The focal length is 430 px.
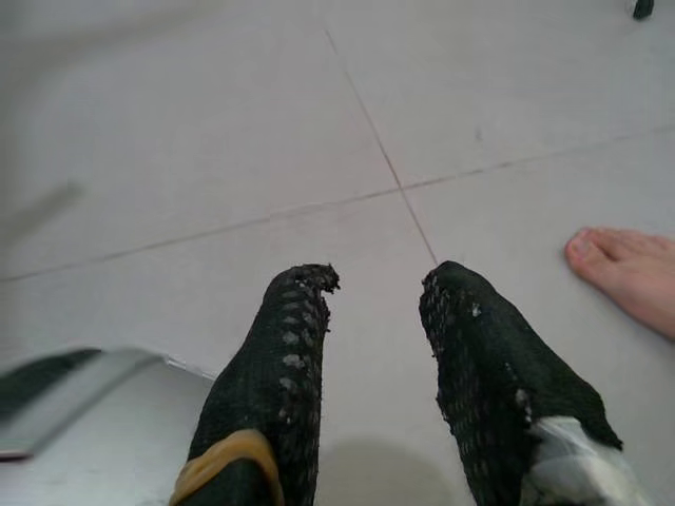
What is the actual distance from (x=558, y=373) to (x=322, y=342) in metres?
0.04

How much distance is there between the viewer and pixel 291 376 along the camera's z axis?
0.06 meters

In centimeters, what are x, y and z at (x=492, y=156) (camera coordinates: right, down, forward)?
(19.7, -12.1, 54.0)

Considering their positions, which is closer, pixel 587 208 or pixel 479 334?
pixel 479 334

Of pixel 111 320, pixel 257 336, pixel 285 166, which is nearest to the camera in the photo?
pixel 257 336

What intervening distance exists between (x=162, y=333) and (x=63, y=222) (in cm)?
18.8

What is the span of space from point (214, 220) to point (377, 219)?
0.18 m

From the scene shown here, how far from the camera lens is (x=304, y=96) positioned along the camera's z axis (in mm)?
586

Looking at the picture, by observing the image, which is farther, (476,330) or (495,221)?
(495,221)

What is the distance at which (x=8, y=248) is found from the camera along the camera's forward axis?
458mm

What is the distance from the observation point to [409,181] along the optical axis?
517mm

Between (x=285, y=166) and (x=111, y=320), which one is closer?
(x=111, y=320)

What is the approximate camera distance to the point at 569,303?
0.44 m

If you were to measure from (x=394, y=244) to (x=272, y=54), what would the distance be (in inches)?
14.27

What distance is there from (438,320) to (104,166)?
0.54 metres

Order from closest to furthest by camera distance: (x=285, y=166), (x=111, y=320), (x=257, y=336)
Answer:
(x=257, y=336) → (x=111, y=320) → (x=285, y=166)

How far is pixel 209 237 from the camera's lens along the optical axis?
47.0cm

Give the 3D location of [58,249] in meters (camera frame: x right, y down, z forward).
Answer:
(-0.302, -0.003, 0.459)

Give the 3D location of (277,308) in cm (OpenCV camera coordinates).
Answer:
(-1.0, 1.0, 7.5)

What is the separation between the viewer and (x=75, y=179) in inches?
19.86

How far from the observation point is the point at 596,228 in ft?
1.55

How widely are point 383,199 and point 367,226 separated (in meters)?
0.04

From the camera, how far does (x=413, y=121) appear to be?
0.57 meters
